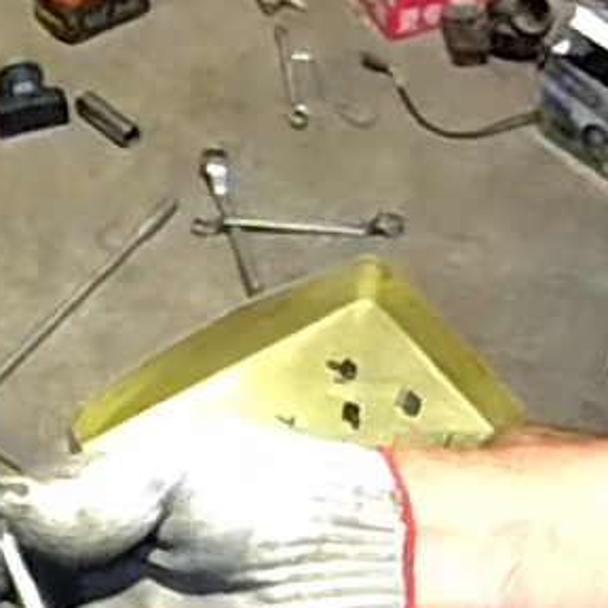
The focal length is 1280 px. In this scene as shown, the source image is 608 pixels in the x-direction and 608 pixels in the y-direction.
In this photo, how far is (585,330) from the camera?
45.35 inches

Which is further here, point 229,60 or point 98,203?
point 229,60

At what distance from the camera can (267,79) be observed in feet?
4.582

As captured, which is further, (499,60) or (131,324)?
(499,60)

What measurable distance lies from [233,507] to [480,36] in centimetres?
112.4

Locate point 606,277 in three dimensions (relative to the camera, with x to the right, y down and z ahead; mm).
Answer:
(284, -25, 1198)

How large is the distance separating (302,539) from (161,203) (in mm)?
905

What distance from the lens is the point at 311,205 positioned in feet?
4.100

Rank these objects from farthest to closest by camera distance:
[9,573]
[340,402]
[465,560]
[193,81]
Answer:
[193,81], [340,402], [465,560], [9,573]

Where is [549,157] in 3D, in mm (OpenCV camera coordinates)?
(250, -149, 1302)

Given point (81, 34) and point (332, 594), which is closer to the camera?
point (332, 594)

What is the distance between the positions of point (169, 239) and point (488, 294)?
30.3cm

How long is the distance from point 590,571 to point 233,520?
0.370 feet

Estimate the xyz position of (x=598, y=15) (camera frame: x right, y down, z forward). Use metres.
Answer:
(0.279, -0.273, 1.217)

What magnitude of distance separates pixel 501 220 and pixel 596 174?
114 mm

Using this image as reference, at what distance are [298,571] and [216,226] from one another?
87.5 cm

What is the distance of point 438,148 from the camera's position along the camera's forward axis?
131.6 cm

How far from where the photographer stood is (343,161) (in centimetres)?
129.2

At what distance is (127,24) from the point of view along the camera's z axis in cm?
141.3

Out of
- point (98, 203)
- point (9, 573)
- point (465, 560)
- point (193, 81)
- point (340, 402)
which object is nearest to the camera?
point (9, 573)

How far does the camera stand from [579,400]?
1097 millimetres

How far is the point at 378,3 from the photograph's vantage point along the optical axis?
4.720ft

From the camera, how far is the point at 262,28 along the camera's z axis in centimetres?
146.1
